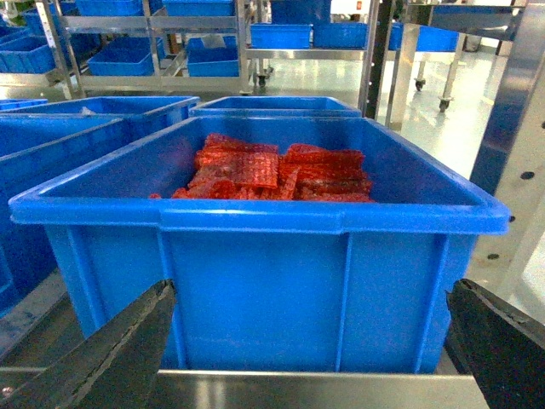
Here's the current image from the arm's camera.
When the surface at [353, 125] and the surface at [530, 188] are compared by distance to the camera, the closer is the surface at [530, 188].
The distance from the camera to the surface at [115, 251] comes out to 26.0 cm.
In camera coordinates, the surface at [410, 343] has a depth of 28.4 cm.
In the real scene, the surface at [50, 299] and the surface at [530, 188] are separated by 50.7 cm, point to point.
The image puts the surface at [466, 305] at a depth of 9.3 cm.
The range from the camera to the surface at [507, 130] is 31.3 cm.
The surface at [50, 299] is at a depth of 36.5 cm.
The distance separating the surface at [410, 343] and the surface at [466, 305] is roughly 21.7 cm.
